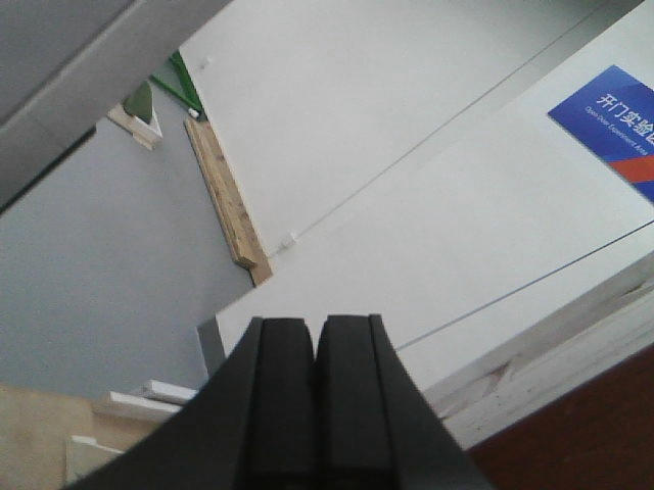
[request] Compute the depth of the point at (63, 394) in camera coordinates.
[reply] 168.6 cm
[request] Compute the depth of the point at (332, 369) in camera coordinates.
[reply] 9.1 cm
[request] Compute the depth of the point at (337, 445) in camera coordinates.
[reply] 7.4 cm
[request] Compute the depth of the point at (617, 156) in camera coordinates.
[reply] 145.8 cm
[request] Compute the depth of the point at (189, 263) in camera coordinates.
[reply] 245.6 cm
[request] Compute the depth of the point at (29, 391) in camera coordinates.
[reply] 146.3 cm
